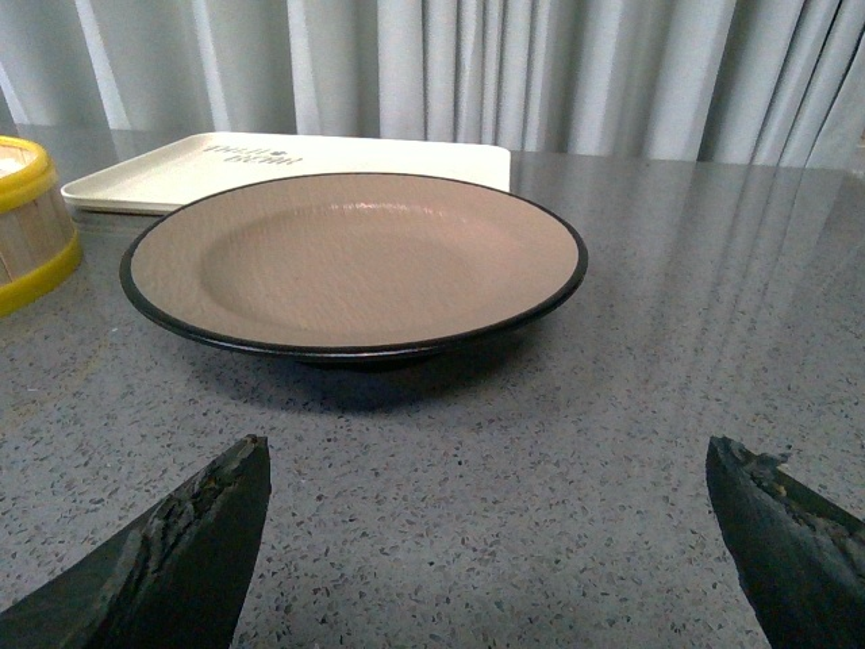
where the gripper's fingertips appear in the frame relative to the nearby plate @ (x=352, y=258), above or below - Below
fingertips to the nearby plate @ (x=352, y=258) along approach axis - 21.6 cm
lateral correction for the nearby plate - Left
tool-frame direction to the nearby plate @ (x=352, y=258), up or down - Down
